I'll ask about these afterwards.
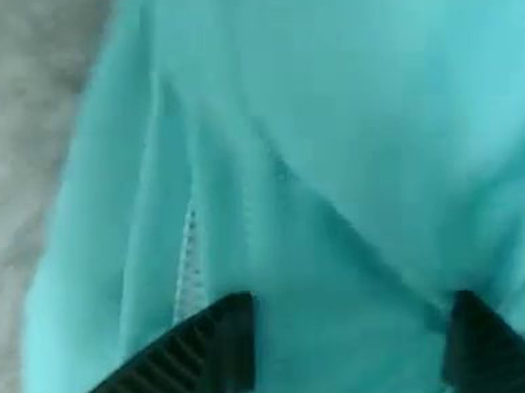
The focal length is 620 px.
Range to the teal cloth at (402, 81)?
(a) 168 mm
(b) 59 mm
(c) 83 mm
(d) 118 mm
(d)
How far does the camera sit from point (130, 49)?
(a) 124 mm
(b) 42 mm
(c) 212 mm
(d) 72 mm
(a)
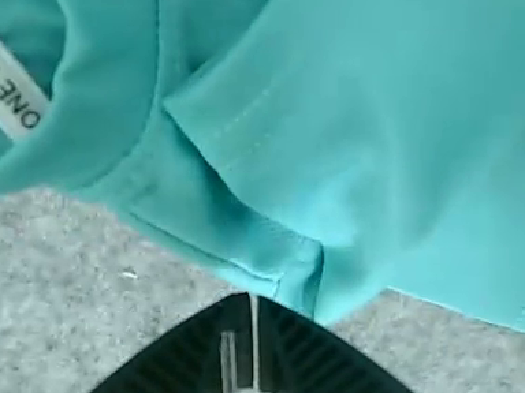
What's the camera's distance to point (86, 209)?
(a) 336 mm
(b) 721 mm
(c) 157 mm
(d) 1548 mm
(c)
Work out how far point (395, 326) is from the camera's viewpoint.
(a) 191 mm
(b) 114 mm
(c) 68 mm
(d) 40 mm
(a)
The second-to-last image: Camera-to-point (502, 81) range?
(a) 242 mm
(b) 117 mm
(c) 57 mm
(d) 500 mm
(b)
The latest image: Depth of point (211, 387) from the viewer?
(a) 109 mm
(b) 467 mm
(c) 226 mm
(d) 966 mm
(a)
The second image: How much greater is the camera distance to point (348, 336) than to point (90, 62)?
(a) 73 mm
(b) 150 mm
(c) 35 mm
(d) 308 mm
(a)
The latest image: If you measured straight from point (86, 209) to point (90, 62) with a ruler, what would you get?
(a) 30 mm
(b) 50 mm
(b)
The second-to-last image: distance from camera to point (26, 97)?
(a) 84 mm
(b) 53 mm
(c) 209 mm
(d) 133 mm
(d)
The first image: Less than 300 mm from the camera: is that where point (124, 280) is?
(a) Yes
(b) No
(a)
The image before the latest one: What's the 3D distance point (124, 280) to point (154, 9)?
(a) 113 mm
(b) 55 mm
(b)
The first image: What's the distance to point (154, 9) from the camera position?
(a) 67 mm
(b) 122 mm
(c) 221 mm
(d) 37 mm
(b)
